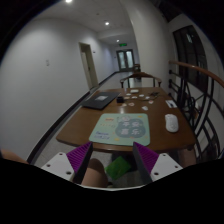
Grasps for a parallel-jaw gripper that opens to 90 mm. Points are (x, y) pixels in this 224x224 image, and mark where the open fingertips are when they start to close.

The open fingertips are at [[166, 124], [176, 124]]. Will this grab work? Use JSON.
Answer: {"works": false, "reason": "too_narrow"}

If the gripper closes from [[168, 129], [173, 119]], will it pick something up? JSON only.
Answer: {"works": false, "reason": "too_narrow"}

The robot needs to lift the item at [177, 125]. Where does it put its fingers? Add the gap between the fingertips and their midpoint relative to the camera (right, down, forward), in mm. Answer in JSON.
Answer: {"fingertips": [[163, 123], [178, 124]], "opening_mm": 82, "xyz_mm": [284, 59, 345]}

